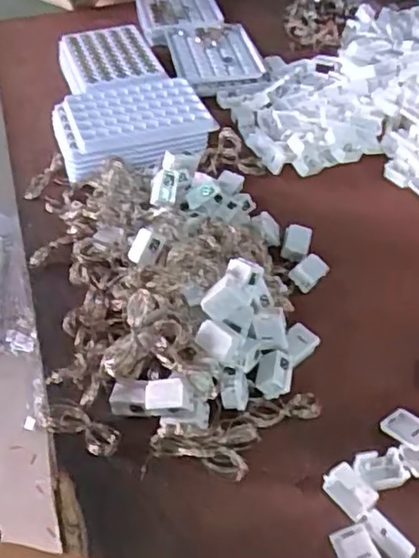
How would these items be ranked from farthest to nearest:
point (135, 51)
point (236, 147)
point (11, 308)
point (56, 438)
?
point (11, 308) > point (135, 51) > point (236, 147) > point (56, 438)

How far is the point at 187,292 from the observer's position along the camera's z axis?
1.304ft

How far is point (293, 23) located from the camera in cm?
75.0

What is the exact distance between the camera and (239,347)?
0.38 metres

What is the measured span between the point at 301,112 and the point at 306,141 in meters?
0.06

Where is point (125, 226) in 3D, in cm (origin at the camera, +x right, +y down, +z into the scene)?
(-6.4, -4.0, 46.4)

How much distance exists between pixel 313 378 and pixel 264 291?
0.07m

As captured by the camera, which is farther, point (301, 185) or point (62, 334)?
point (301, 185)

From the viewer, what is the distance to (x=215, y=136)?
54.8 centimetres

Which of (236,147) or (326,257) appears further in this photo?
(236,147)

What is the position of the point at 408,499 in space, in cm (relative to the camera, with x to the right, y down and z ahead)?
(11.2, 12.3, 35.3)

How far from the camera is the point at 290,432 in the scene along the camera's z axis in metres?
0.38

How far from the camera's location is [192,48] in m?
0.68

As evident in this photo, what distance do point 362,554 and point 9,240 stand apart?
1.09m

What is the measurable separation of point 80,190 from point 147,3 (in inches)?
13.85

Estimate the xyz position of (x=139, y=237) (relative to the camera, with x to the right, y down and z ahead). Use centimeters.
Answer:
(-5.0, -3.0, 43.9)

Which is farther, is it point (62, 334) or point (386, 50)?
point (386, 50)

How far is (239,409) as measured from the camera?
0.38 metres

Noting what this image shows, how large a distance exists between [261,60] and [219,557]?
1.656ft

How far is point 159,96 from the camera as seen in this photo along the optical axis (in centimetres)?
58.6

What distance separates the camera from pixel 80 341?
1.374 ft

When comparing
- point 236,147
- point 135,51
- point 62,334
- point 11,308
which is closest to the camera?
point 62,334

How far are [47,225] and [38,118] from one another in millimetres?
153
